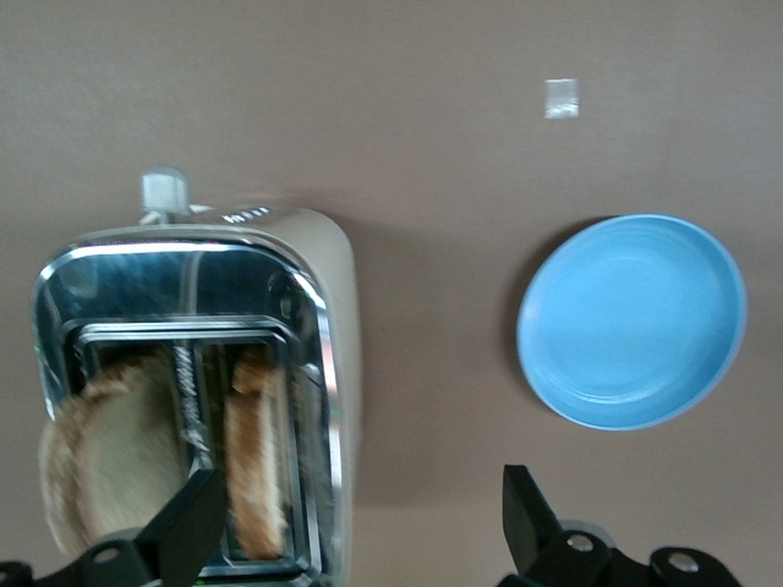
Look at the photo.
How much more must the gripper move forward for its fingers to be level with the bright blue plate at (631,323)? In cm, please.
Around 26.4 centimetres.

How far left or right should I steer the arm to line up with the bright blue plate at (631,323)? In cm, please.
22.3 centimetres to the right.

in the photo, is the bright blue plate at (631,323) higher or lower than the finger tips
Higher.

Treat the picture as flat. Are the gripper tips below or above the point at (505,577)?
Above.

